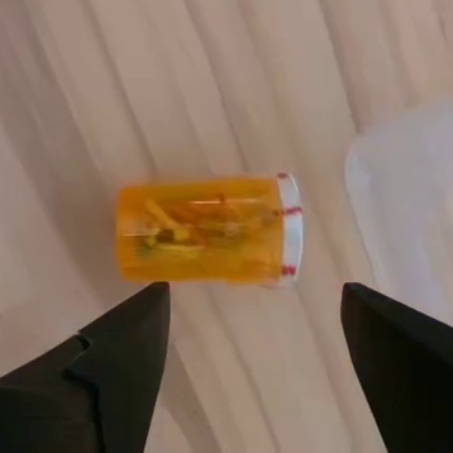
How much does the wrist need to advance for the fingertips to be even with the orange translucent bottle (cm)?
4.3
To point the jaws dead-on at the orange translucent bottle, how much should they move horizontally and vertically in the gripper's frame (cm)? Positive means right and down.
[-1.6, -0.2]
